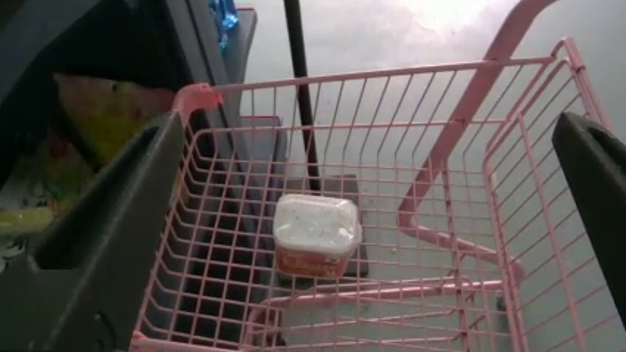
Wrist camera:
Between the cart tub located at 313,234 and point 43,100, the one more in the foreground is the cart tub located at 313,234.
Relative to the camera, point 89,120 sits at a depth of twenty-six inches.
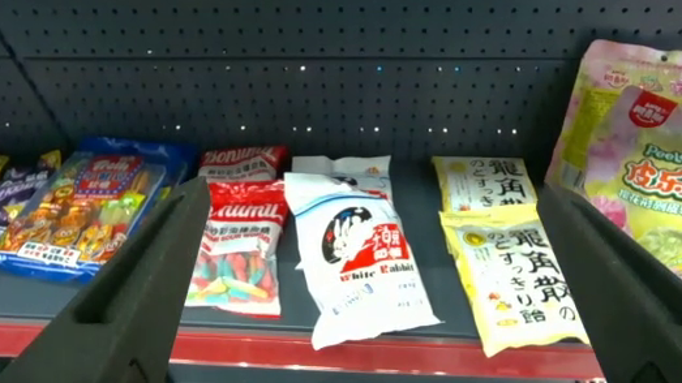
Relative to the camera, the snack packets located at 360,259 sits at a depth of eighteen inches.
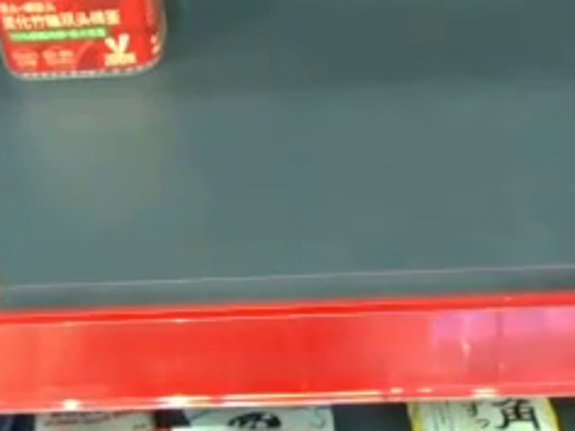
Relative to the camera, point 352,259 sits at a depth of twelve inches.
